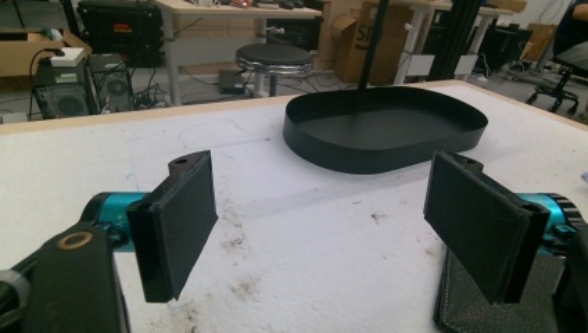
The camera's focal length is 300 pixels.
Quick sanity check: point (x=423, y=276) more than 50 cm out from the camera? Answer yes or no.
no
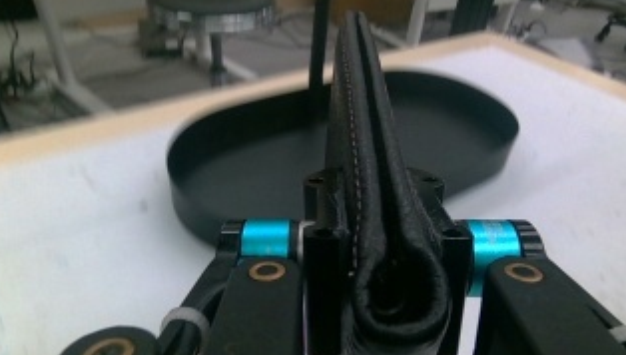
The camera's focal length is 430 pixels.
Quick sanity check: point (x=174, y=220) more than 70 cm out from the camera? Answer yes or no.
no
